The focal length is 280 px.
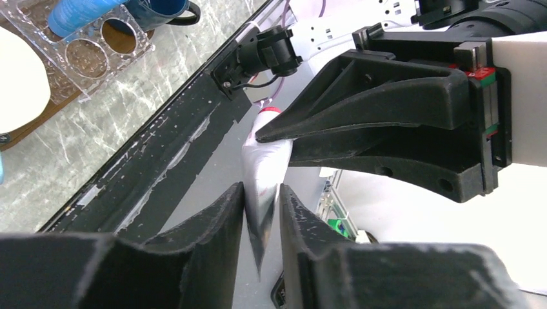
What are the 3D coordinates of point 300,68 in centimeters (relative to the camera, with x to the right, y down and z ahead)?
(8.0, -25.1, 79.5)

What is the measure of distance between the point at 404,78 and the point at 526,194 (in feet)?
5.055

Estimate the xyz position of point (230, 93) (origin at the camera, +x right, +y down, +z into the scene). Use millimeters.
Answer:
(-85, -127, 561)

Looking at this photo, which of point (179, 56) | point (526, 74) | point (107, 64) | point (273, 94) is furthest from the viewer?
point (273, 94)

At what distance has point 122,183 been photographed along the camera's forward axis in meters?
0.390

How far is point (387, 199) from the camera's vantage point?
1569 mm

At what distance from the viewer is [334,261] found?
0.121 ft

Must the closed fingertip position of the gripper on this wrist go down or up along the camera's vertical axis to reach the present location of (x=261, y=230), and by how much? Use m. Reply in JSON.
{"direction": "down", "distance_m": 0.019}

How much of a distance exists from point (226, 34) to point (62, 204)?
42.3cm

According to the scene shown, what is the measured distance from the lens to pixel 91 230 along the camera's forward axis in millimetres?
354

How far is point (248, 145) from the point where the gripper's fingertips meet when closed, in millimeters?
36

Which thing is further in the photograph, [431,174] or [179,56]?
[179,56]

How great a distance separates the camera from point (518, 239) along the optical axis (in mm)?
1384

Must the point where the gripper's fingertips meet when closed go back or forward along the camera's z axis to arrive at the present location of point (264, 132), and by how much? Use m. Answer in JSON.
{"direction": "forward", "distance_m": 0.032}

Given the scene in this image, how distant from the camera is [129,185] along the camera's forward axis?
1.302 ft

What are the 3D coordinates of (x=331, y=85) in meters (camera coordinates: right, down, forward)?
(0.035, -0.043, 0.168)

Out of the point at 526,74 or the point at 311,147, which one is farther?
the point at 311,147

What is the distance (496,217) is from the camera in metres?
1.365

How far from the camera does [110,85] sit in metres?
0.385

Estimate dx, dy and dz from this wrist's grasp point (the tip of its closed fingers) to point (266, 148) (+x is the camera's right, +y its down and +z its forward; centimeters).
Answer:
(0.2, -2.2, 1.6)

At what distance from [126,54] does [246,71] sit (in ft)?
0.986

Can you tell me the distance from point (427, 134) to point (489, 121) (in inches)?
1.33

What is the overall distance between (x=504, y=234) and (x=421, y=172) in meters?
1.716

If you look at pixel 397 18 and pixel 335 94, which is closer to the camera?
pixel 335 94

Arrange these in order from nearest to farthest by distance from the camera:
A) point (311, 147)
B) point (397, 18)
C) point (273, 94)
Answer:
point (311, 147)
point (397, 18)
point (273, 94)

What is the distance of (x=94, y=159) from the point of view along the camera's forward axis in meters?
0.364

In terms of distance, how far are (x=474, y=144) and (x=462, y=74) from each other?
0.114ft
